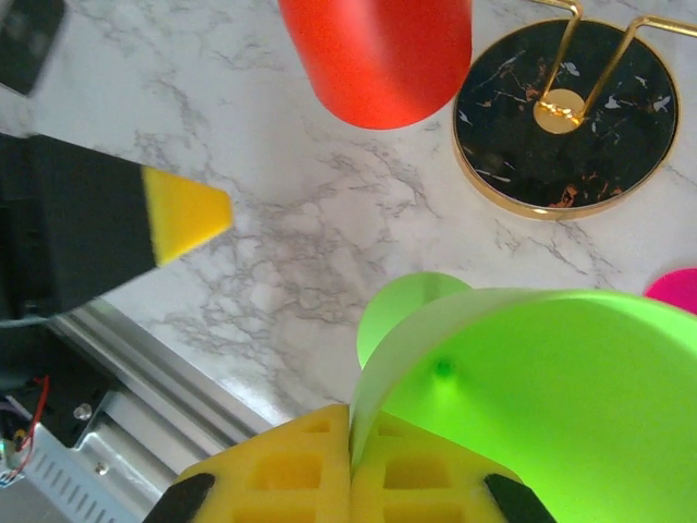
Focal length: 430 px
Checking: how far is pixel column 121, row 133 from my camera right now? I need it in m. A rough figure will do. 0.43 metres or so.
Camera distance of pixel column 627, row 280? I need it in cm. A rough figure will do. Maybe 30 centimetres.
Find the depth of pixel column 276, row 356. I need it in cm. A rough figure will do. Pixel column 276, row 356 sits about 35 centimetres away.
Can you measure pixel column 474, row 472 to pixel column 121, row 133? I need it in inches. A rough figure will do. About 18 inches.
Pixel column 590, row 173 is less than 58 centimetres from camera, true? yes
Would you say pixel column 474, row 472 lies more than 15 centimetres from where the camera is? no
